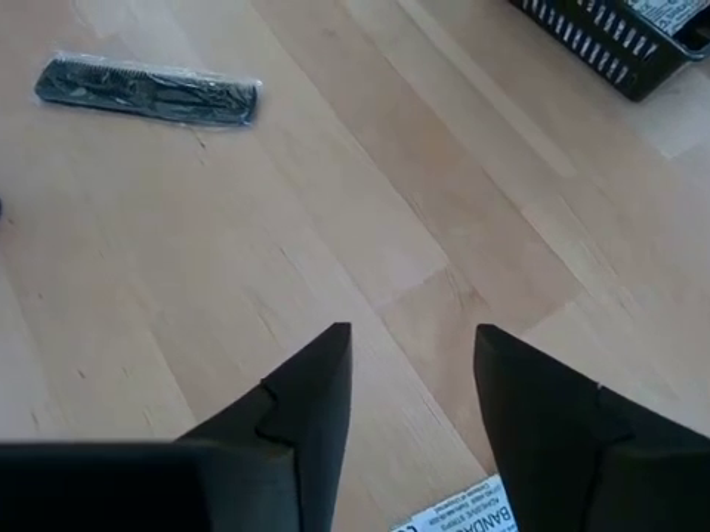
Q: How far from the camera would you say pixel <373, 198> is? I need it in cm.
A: 25.5
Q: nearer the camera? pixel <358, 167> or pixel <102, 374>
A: pixel <102, 374>
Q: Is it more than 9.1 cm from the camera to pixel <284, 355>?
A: Yep.
